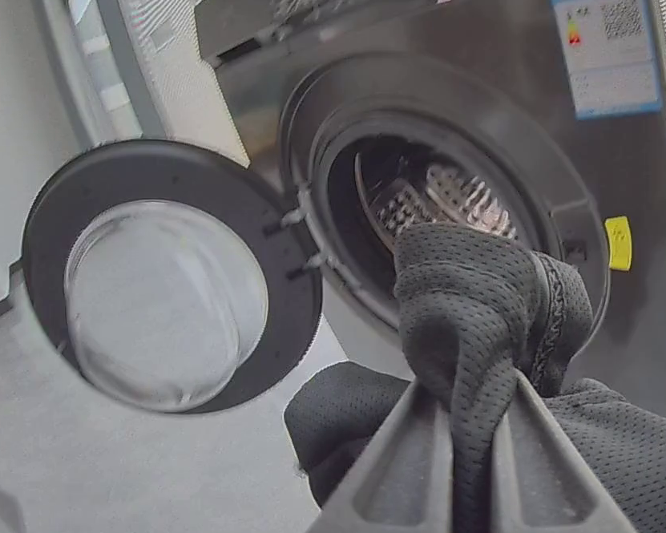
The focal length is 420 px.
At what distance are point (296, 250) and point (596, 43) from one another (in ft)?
1.576

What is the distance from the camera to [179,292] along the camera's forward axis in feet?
2.049

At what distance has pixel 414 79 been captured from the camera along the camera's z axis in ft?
1.159

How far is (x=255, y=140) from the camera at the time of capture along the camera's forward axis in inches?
23.95

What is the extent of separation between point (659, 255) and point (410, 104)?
27.0 cm

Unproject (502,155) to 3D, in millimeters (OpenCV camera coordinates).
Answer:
(149, -96, 342)

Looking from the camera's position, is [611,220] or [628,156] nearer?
[628,156]

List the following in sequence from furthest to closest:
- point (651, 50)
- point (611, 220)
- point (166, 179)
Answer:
point (166, 179)
point (611, 220)
point (651, 50)

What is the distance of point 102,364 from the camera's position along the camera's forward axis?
66.6 cm

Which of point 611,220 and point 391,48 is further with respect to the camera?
point 391,48

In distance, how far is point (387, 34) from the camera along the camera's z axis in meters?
0.335

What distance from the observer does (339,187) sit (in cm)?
57.8

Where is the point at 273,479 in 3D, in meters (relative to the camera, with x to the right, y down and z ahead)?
(-0.137, 0.441, 0.882)

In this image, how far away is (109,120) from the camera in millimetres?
3274

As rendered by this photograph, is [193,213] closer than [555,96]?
No

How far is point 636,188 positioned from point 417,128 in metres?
0.213

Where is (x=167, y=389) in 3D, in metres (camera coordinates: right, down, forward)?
(-0.253, 0.192, 0.657)

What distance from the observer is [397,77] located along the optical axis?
1.204 feet

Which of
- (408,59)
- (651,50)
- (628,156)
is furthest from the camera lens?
(408,59)

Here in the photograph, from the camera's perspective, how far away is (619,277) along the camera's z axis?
0.324 metres

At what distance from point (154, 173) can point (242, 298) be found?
21.1 cm

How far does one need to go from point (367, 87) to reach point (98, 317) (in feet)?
1.715

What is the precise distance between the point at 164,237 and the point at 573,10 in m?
0.563
